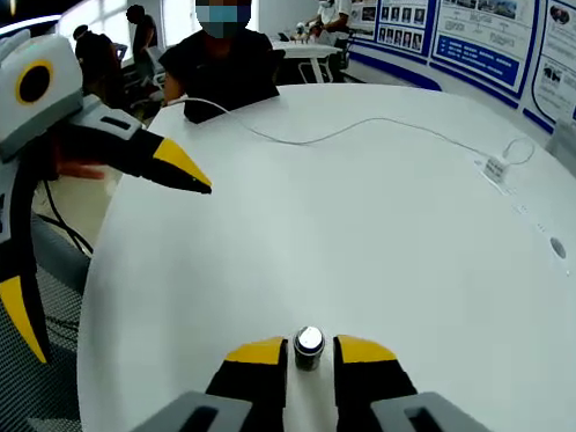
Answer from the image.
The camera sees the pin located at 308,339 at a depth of 105 millimetres.
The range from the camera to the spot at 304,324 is 167 millimetres.
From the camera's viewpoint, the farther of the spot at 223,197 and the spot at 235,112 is the spot at 235,112.
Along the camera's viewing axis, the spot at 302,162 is 323 millimetres out.
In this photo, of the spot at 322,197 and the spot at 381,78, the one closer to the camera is the spot at 322,197.
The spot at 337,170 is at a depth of 307 millimetres.
